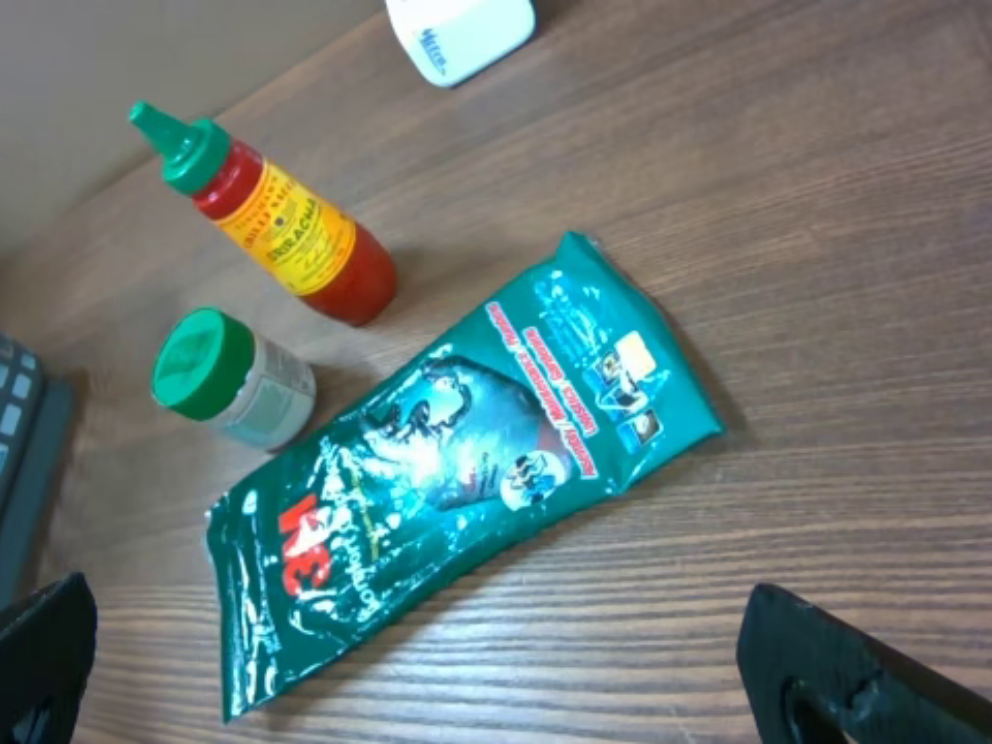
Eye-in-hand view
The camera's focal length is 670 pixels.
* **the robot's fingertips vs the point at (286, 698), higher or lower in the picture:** higher
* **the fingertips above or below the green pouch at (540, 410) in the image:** below
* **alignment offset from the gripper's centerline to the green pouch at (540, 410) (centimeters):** right: 6, then down: 8
